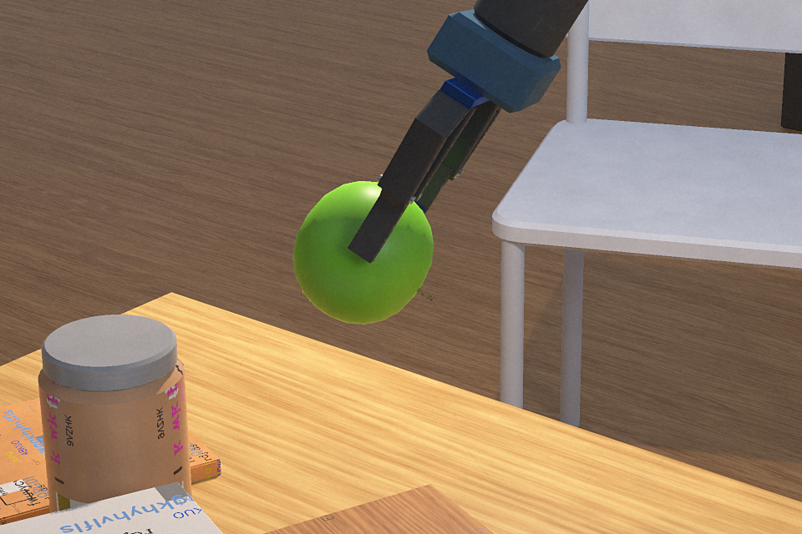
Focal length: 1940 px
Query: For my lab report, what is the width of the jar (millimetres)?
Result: 78
